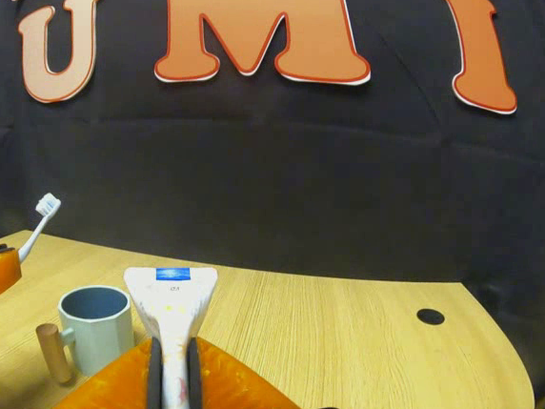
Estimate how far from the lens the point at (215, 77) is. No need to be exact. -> 45 centimetres.
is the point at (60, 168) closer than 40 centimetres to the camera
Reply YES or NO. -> NO
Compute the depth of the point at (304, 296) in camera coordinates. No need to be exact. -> It's about 46 centimetres away.
